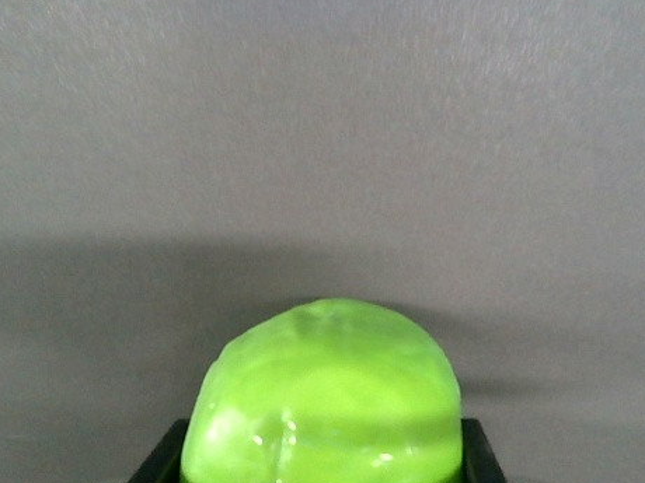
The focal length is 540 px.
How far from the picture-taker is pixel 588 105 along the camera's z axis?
16.3 centimetres

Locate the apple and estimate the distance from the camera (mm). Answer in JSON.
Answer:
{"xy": [320, 422], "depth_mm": 119}

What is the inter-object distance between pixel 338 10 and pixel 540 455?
0.16m

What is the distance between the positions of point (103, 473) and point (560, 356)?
162 mm

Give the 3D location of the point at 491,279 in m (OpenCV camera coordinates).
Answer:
(0.055, 0.012, 0.173)

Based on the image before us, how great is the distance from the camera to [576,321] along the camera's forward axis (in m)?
0.17

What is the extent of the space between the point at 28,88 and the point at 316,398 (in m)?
0.13

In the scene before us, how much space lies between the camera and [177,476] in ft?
0.45

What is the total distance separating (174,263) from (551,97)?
0.423ft

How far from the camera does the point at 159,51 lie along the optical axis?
0.17 metres

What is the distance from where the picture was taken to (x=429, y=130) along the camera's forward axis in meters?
0.17

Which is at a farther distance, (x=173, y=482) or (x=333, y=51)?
(x=333, y=51)

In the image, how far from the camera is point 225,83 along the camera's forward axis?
167mm

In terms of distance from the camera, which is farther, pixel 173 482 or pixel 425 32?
pixel 425 32

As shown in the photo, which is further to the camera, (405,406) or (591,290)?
(591,290)

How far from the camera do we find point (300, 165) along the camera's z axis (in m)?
0.17

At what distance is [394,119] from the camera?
0.546 ft

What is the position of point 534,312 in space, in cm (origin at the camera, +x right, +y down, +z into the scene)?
(7.0, 2.4, 17.4)
